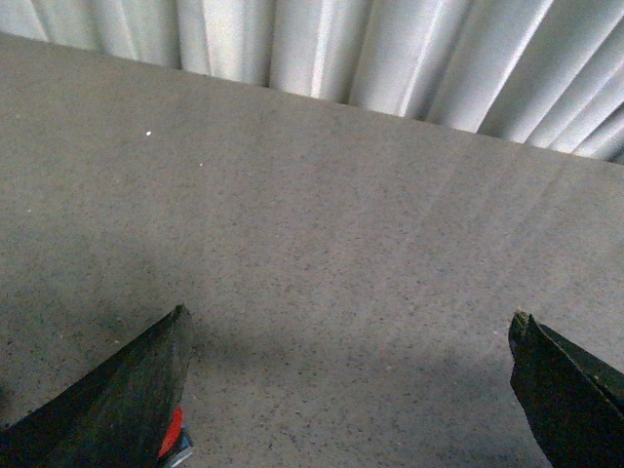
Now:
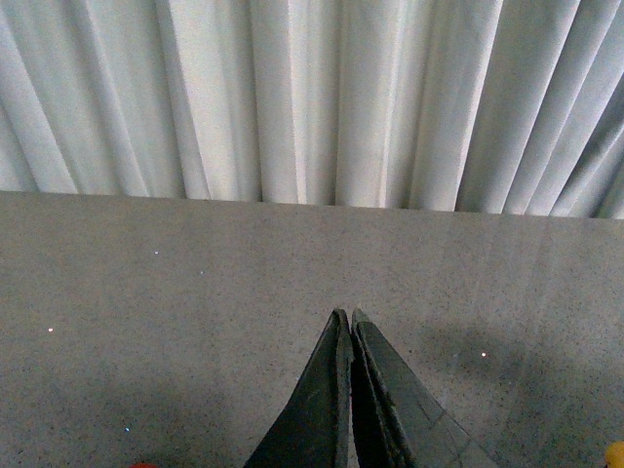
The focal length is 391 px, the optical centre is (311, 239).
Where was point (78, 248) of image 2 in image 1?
[54, 113]
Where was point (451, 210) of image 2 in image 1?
[474, 132]
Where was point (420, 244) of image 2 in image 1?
[438, 165]
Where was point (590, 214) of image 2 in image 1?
[610, 159]
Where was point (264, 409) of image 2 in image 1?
[269, 327]
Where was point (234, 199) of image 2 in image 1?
[237, 79]
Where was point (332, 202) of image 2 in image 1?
[346, 102]
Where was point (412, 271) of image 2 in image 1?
[428, 195]
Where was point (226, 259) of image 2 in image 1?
[228, 152]
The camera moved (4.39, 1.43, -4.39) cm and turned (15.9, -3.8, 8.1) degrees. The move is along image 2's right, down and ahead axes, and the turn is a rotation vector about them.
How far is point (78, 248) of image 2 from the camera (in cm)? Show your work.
Match in image 1: (54, 113)
Lens distortion: small
Corrected for the turn = (54, 113) rotated by (-15.9, 3.8, -8.1) degrees = (91, 260)
Parallax in x = 91 − 78 = 13 px
Pixels from centre = 91 − 311 = -220 px
Depth = (focal length × move right − pixels from centre × move ahead) ÷ parallax = (391 × 4.39 − (-220) × (-4.39)) ÷ 13 = (1716.49 − 965.8) ÷ 13 = 750.69 ÷ 13 = 57.7 cm
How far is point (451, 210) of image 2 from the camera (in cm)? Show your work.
Match in image 1: (474, 132)
Lens distortion: small
Corrected for the turn = (474, 132) rotated by (-15.9, 3.8, -8.1) degrees = (488, 218)
Parallax in x = 488 − 451 = 37 px
Pixels from centre = 488 − 311 = 177 px
Depth = (focal length × move right − pixels from centre × move ahead) ÷ parallax = (391 × 4.39 − 177 × (-4.39)) ÷ 37 = (1716.49 − (-777.03)) ÷ 37 = 2493.52 ÷ 37 = 67.4 cm
